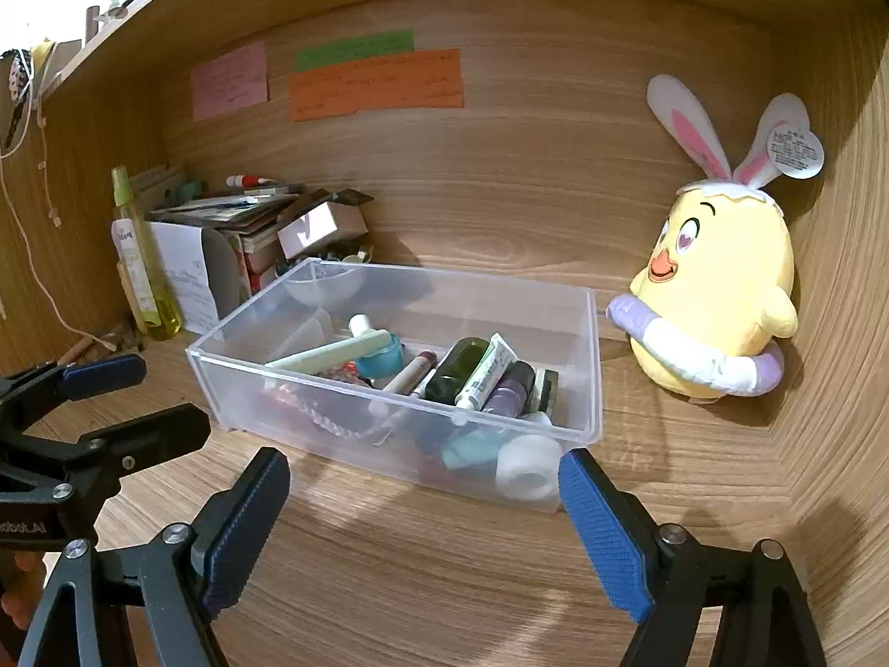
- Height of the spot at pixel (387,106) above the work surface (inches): 8.6
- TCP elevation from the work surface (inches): 3.8
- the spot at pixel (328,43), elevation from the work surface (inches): 12.0
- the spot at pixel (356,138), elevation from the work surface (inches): 7.3
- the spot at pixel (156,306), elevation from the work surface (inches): 1.8
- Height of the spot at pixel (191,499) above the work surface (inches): 0.0
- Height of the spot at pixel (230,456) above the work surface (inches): 0.0
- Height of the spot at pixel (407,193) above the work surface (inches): 4.7
